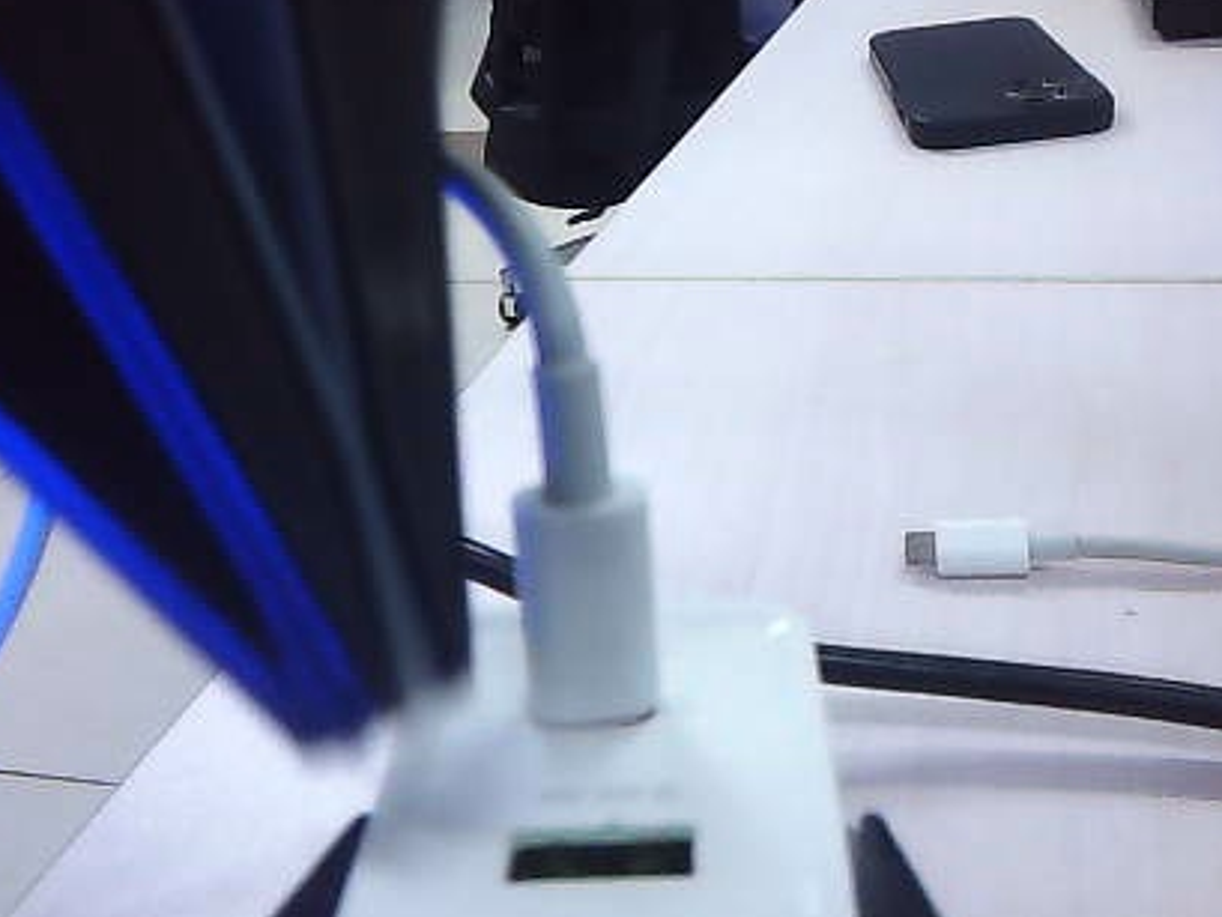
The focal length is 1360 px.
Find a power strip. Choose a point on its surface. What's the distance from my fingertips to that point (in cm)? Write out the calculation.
Where the fingertips would meet: pixel (622, 841), depth ≈ 9.6 cm
Power strip: pixel (643, 876), depth ≈ 8.7 cm
Forward = object depth - fingertip depth = 8.7 - 9.6 = -0.9 cm
Right of the fingertips ≈ 0.2 cm
Down from the fingertips ≈ -0.1 cm
Distance = √(forward² + right² + down²) = √((-0.9)² + 0.2² + (-0.1)²) = 0.9 cm
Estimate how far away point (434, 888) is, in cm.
8.5
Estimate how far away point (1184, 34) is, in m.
0.655
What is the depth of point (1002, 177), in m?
0.509
